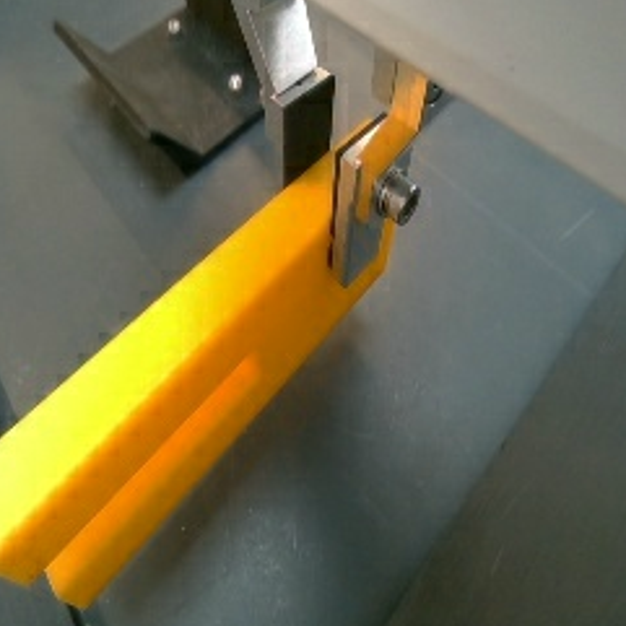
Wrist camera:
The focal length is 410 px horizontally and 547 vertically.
what is distance of the spot at pixel x=331, y=414 to the camera
Tell me briefly. -> Roughly 7.5 inches.
Guess how far the spot at pixel x=364, y=583 is from the lens. Tell me briefly. -> Its depth is about 6.3 inches.
how far away is the spot at pixel x=235, y=125 from the camera in this shot
Tell me briefly. -> Close to 10.4 inches.
What's farther from the viewpoint: the spot at pixel x=471, y=237 or the spot at pixel x=551, y=622? Tell me briefly. -> The spot at pixel x=471, y=237 is more distant.
is the camera less than 8 inches away from the spot at pixel x=315, y=146 -> Yes.
What depth would a depth sensor at the camera report for the spot at pixel x=364, y=590? Tell me briefly. -> Depth: 6.3 inches.
Determine the distance from the spot at pixel x=364, y=583 to the spot at pixel x=235, y=125. Tell me briefly. -> Around 8.4 inches.
